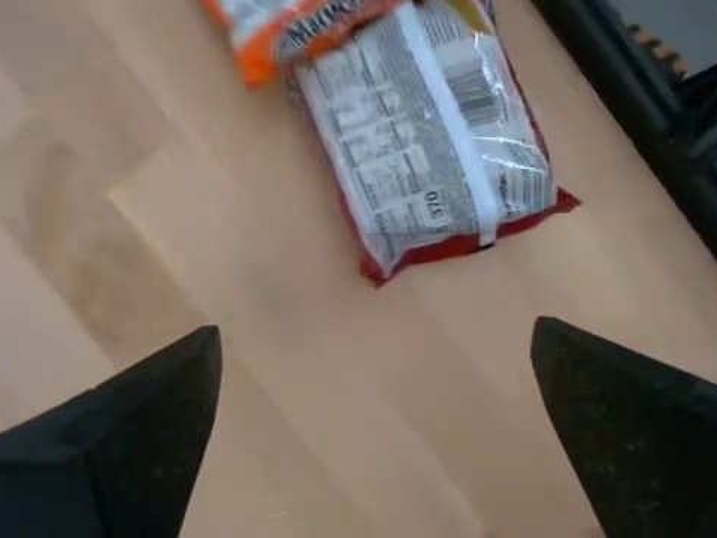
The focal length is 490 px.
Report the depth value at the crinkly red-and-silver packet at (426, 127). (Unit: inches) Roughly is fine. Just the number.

9

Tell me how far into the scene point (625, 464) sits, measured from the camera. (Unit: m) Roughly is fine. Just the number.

0.08

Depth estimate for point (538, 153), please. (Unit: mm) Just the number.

247

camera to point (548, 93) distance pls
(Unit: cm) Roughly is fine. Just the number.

28

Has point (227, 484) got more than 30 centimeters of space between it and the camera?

no

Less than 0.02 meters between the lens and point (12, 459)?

no

